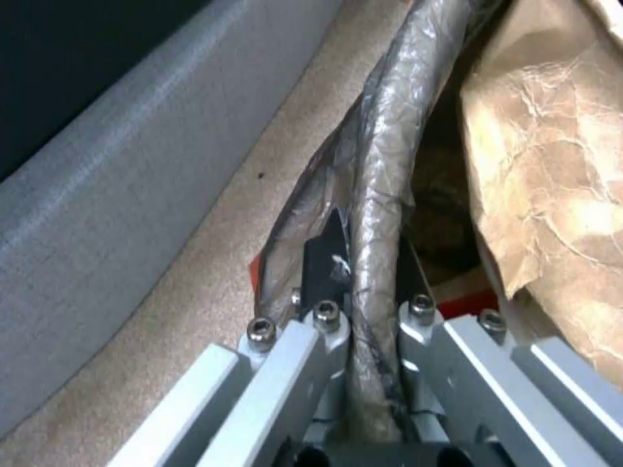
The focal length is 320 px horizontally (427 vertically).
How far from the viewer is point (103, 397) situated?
0.339 meters

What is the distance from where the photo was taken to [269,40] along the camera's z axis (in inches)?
16.16

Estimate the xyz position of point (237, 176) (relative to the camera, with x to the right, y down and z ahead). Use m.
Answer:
(-0.107, -0.067, 0.468)

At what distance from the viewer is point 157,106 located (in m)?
0.283

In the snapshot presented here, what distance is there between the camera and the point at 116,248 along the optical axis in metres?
0.308

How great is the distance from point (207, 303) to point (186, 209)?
0.091m

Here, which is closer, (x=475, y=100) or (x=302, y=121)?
(x=475, y=100)

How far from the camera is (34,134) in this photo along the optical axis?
237 mm

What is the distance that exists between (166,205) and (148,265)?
0.192 feet

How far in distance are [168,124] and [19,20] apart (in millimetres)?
114

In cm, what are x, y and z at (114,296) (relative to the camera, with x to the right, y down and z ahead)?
(-20.7, 4.8, 33.3)

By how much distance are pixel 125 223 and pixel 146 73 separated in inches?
4.26

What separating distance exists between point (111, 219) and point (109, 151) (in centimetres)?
5.3

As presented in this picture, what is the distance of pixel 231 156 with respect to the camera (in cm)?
44.0

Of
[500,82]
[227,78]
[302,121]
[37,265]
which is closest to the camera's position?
[500,82]

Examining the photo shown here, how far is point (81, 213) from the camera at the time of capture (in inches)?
10.23

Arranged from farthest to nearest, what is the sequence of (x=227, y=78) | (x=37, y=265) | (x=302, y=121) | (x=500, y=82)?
1. (x=302, y=121)
2. (x=227, y=78)
3. (x=37, y=265)
4. (x=500, y=82)

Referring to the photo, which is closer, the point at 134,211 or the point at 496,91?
the point at 496,91

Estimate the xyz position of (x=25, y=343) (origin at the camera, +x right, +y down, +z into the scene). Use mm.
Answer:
(-251, 71, 276)

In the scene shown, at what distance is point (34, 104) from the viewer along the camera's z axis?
23.1 cm

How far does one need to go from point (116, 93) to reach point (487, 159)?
286 mm

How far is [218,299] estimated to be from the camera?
1.274 feet

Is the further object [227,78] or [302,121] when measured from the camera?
[302,121]
